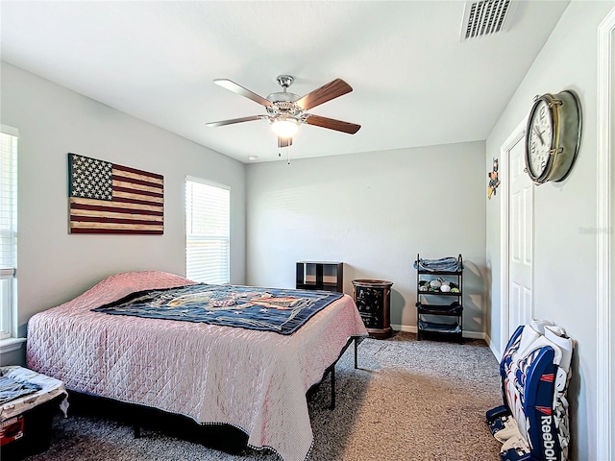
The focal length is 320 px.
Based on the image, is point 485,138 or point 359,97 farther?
point 485,138

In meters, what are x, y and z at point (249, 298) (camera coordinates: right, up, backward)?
(-0.54, -0.63, -2.93)

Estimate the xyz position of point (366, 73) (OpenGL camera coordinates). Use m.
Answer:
(0.46, 1.21, -2.45)

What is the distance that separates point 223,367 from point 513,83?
3.03 m

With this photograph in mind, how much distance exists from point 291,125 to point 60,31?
156 cm

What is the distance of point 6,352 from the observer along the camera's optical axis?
2336mm

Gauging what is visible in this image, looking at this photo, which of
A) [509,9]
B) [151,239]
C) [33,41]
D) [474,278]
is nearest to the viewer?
[509,9]

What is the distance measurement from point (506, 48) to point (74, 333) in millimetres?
3547

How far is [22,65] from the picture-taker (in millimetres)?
2385

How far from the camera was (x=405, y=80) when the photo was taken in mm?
2559

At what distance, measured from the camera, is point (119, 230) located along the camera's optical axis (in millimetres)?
3207

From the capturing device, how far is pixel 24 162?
2.46 m

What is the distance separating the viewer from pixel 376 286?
14.0 feet

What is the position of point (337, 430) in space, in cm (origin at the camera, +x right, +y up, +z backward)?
(21, -138, -218)

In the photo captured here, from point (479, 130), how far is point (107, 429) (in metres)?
4.59

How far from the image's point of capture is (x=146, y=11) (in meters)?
1.77

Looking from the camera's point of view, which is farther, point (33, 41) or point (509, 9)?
point (33, 41)

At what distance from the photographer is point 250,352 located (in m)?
1.75

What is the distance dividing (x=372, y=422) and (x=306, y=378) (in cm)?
81

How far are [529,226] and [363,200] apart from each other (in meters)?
2.54

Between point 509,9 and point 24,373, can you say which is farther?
point 24,373

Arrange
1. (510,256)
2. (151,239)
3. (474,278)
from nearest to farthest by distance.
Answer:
(510,256)
(151,239)
(474,278)

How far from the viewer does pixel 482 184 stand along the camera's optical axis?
13.9 feet
